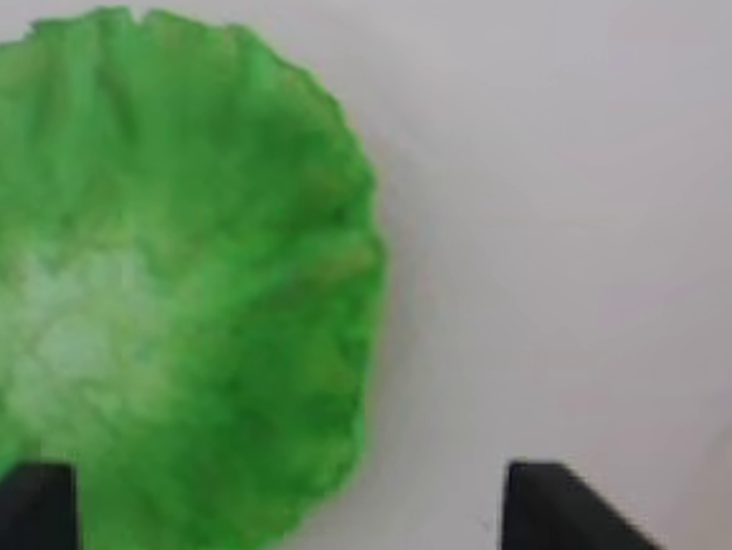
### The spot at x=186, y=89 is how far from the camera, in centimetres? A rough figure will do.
24

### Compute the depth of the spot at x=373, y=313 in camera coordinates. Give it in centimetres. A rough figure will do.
23

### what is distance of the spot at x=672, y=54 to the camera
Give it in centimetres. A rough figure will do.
24

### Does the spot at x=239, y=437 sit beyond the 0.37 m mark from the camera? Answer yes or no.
No

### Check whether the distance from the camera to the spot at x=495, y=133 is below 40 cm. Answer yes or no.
Yes

